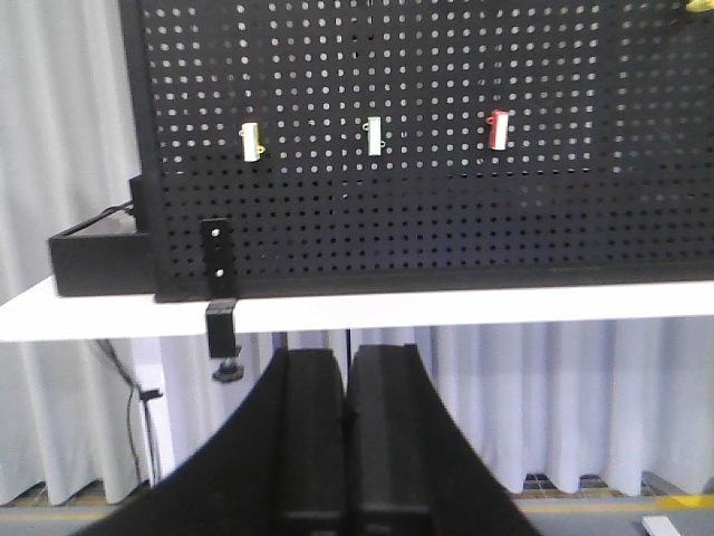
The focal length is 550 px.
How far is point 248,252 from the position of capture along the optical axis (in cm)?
60.6

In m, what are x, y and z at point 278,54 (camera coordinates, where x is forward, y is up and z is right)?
(0.554, 0.191, -0.066)

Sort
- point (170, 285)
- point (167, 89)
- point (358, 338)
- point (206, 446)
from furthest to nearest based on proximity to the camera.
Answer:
point (358, 338), point (170, 285), point (167, 89), point (206, 446)

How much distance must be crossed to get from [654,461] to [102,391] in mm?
1500

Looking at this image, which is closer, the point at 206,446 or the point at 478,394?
the point at 206,446

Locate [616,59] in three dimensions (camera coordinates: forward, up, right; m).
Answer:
(0.560, 0.186, 0.275)

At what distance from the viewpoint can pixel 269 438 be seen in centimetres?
8.6

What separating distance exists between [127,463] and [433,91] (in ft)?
4.567

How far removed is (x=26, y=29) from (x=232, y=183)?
0.989 metres

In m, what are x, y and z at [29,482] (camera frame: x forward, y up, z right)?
(1.566, -0.677, -0.891)

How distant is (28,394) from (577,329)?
1406 millimetres

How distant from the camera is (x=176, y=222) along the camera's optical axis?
0.598 m

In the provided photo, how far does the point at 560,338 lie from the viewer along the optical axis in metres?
1.388

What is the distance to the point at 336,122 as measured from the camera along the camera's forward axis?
57.1 cm

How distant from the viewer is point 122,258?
63.6cm

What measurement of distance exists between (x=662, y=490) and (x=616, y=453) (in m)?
0.175

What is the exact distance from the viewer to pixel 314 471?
3.21 inches

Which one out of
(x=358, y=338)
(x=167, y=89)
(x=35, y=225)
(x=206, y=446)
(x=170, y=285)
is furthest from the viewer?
(x=35, y=225)

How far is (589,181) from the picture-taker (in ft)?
1.934

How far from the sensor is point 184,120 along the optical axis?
22.47 inches

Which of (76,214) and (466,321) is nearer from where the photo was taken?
(466,321)
